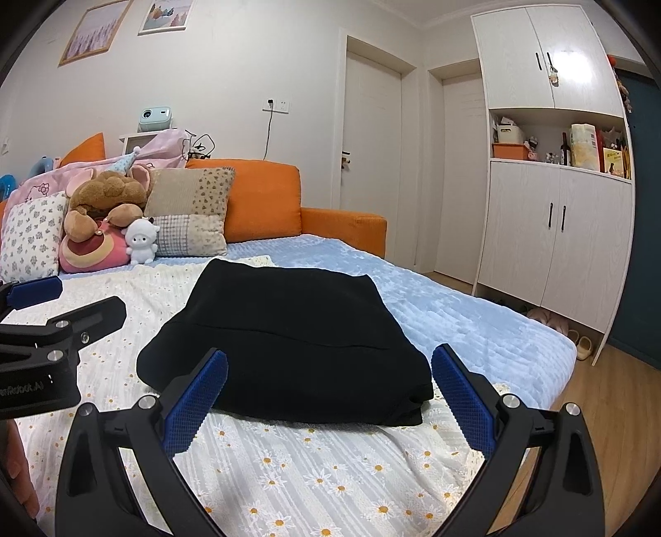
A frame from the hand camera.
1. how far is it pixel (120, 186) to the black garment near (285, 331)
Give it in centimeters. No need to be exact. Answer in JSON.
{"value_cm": 90}
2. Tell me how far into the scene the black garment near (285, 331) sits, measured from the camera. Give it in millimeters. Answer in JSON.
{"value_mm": 242}
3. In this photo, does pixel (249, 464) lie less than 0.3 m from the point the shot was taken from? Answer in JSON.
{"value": true}
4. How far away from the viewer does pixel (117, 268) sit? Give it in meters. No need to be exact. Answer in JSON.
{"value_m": 0.65}
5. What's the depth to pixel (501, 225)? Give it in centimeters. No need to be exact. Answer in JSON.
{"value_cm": 127}
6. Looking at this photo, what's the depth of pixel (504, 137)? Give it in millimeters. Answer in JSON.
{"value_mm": 1126}
